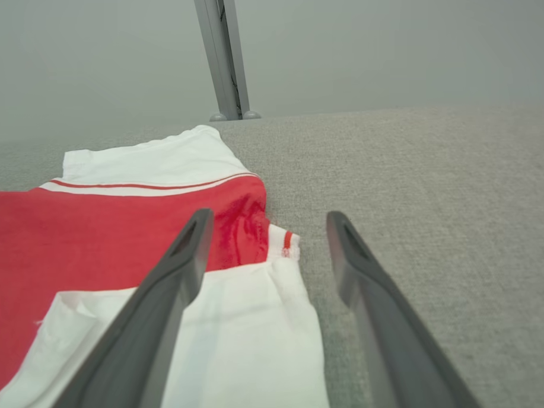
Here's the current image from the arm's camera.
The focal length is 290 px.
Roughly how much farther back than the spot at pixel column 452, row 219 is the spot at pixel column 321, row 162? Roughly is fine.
6 cm
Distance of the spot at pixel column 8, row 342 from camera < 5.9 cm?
no
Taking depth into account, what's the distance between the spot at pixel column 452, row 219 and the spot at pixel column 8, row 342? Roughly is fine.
24 cm
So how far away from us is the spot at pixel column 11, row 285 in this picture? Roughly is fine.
15 cm
